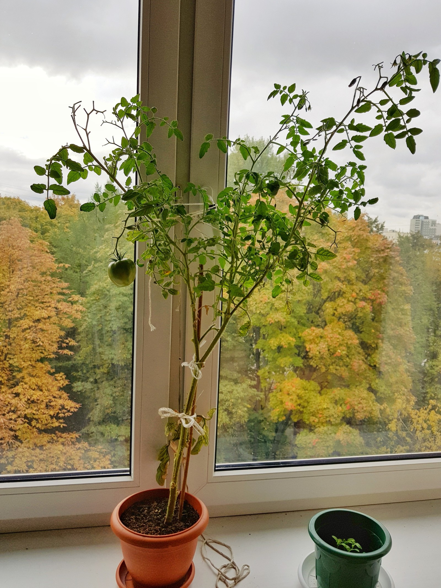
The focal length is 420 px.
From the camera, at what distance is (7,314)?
0.97 metres

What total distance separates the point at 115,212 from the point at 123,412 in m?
0.50

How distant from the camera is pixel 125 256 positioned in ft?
3.39

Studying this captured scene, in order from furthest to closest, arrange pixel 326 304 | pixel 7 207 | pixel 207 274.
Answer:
1. pixel 326 304
2. pixel 7 207
3. pixel 207 274

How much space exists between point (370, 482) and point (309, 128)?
970 millimetres

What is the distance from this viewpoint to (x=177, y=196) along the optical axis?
101cm

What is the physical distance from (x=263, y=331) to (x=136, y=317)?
0.33 meters

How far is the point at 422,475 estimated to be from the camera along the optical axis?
1.22m

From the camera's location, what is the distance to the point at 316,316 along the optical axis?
1145mm

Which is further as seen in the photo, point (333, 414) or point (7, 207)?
point (333, 414)

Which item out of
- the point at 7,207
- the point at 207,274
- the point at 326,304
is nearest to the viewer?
the point at 207,274

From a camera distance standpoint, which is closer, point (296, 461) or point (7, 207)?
point (7, 207)

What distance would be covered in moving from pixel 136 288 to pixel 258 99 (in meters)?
0.55

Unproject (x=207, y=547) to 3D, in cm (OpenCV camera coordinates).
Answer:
(-3, 60, 100)

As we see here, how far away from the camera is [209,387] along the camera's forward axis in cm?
106

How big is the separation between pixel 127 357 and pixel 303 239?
55 centimetres

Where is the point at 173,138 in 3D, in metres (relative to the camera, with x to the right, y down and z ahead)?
(-0.11, -0.36, 0.96)

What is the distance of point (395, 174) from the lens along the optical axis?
3.85 ft

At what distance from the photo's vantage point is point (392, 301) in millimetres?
1194

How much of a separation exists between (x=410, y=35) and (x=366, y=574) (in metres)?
1.27

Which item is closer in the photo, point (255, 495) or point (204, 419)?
point (204, 419)

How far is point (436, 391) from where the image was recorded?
1268 millimetres

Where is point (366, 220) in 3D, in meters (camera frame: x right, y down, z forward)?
(0.40, -0.20, 1.14)
